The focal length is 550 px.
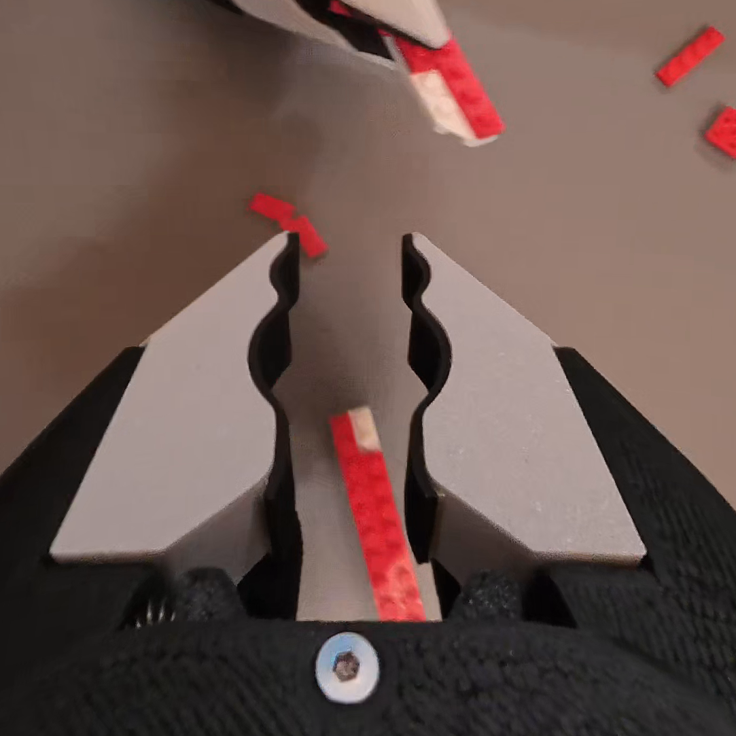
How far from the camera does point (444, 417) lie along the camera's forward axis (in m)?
0.084

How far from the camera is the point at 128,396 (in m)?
0.086

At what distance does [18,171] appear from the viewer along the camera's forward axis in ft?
0.665

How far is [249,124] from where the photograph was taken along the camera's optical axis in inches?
8.16

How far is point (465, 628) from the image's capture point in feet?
0.190

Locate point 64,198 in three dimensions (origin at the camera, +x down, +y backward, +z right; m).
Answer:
(-0.068, -0.204, -0.120)

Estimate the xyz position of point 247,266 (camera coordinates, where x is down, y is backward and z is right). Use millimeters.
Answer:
(-23, -116, -26)

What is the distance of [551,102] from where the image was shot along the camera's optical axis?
8.43 inches

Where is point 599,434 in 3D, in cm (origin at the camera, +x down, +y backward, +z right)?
(0.8, -8.2, 3.3)

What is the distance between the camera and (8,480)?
2.92 inches

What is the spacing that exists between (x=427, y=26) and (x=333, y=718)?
0.470 feet

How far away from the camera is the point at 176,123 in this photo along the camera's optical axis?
8.10 inches

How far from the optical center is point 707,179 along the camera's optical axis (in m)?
0.219
